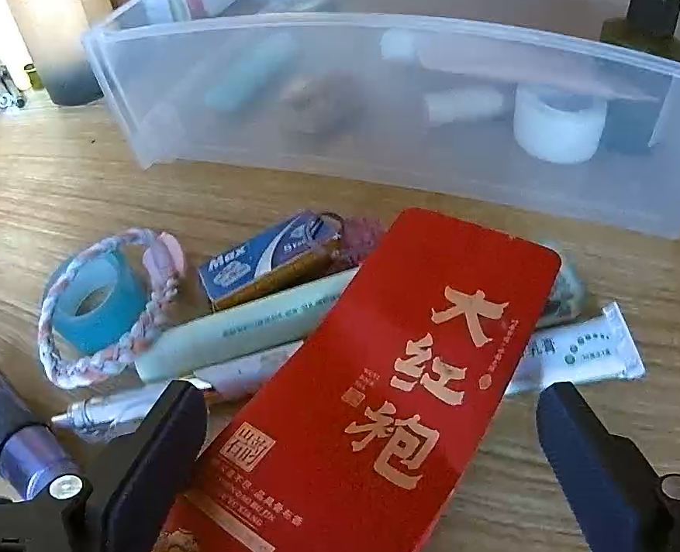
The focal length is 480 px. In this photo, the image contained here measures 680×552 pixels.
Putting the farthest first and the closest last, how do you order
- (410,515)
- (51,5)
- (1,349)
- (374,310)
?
(51,5), (1,349), (374,310), (410,515)

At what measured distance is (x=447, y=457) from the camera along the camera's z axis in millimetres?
101

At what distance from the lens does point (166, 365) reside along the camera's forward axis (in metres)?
0.140

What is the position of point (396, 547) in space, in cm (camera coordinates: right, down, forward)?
(1.1, 5.7, 8.8)

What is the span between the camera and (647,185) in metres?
0.140

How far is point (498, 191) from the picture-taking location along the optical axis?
17.2 centimetres

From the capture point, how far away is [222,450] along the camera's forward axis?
0.349 feet

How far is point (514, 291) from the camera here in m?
0.123

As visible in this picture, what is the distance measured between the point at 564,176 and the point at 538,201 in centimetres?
1.7

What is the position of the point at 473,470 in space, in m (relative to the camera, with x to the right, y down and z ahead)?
(0.036, 0.053, 0.119)

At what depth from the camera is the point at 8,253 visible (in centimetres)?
20.6

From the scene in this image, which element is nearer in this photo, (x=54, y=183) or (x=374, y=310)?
(x=374, y=310)

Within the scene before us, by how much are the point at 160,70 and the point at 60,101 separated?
0.589 feet

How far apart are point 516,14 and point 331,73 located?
16.3 cm

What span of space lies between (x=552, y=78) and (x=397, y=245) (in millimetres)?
70

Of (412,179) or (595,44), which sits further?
(412,179)

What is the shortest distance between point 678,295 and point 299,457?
0.138 meters

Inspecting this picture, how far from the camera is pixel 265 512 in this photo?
96 mm

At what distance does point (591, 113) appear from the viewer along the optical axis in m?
0.128

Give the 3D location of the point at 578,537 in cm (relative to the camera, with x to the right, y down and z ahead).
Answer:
(6.2, 7.0, 10.1)

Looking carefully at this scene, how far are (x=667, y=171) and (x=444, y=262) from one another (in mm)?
87

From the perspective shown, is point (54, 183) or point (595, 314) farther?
point (54, 183)

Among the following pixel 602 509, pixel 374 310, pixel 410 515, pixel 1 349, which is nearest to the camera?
pixel 602 509
